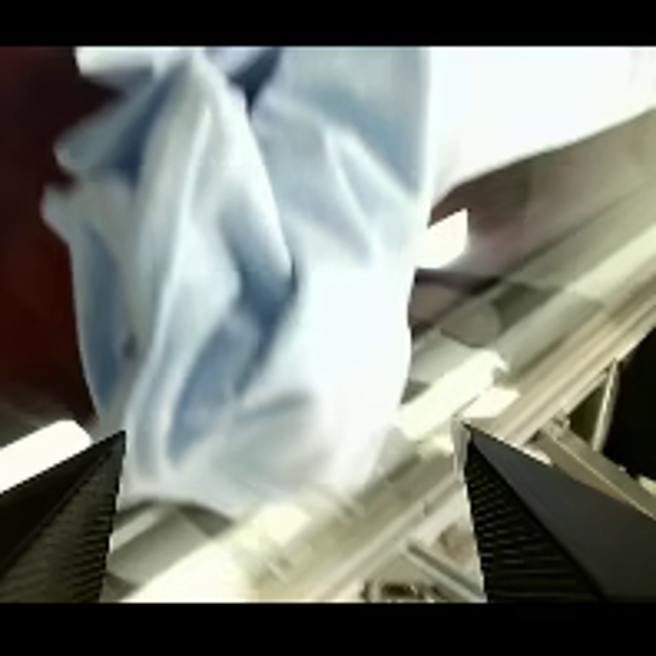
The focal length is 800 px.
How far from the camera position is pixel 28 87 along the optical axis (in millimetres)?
219

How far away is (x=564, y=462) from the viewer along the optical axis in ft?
1.906

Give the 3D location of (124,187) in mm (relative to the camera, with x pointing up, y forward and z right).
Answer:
(45, 253, -65)

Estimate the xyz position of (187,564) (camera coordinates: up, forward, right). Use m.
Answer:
(-0.109, 0.361, -0.065)

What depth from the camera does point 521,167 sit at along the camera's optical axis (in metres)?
0.480

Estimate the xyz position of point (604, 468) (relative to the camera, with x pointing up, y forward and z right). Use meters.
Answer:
(-0.100, 0.575, 0.196)

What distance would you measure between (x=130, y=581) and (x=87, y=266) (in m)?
0.151

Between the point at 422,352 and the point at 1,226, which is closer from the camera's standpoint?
the point at 1,226

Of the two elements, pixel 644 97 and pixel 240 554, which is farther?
pixel 644 97

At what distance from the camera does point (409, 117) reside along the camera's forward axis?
1.117 feet

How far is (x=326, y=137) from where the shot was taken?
1.019ft

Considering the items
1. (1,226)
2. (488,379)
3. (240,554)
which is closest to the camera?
(1,226)

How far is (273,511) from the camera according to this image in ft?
1.310

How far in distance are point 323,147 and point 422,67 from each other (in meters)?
0.061

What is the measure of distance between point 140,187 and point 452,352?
0.288 m

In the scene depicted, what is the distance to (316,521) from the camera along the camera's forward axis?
1.430 ft

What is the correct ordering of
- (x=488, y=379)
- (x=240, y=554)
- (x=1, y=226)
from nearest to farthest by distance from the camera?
(x=1, y=226), (x=240, y=554), (x=488, y=379)

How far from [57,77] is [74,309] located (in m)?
0.078

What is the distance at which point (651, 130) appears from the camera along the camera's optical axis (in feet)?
2.002

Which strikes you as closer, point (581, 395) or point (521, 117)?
point (521, 117)

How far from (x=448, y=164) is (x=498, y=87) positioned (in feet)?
0.157

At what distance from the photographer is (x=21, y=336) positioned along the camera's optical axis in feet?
0.837

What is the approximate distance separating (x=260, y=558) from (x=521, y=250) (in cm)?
27.2
